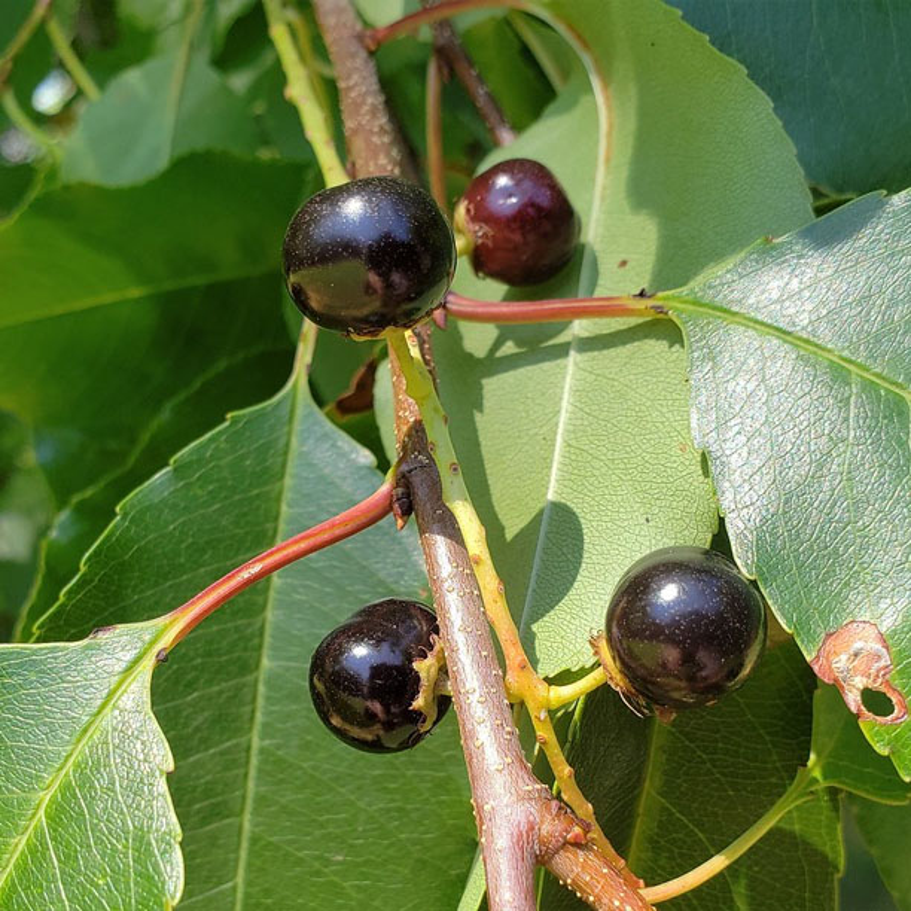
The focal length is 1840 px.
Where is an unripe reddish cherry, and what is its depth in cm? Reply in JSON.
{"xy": [517, 222], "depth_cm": 11.7}
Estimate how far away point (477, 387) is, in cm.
11.8
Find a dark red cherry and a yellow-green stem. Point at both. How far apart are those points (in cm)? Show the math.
Dark red cherry: pixel (368, 256), depth ≈ 9.6 cm
Yellow-green stem: pixel (493, 585), depth ≈ 9.7 cm
Difference across the image ≈ 1.8 cm
Depth difference = 9.7 − 9.6 = 0.1 cm
Total distance = √(difference across the image² + depth difference²) = √(1.8² + 0.1²) = 1.8 cm
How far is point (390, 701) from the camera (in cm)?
9.8
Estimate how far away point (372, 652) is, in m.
0.099
